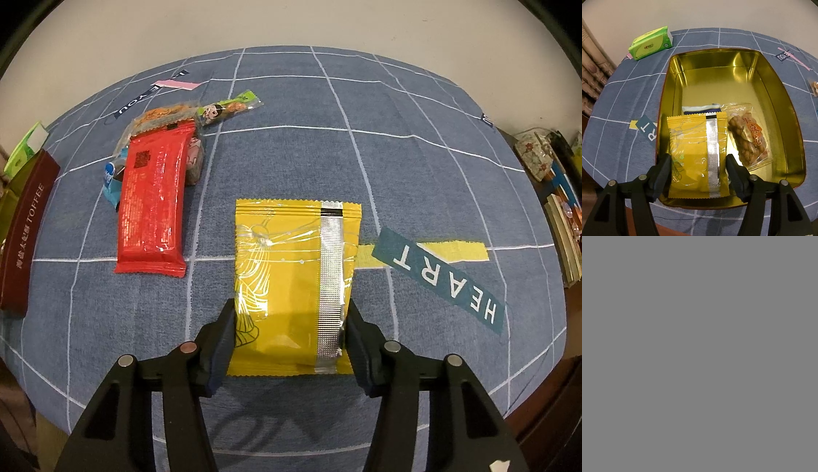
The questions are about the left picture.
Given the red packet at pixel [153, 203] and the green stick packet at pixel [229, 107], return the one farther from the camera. The green stick packet
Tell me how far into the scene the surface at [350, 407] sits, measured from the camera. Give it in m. 0.101 meters
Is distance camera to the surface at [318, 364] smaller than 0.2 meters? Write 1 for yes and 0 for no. 1
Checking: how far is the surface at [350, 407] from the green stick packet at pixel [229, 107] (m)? 0.264 meters
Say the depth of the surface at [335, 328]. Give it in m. 0.102 meters
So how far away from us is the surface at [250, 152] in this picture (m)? 0.175 meters
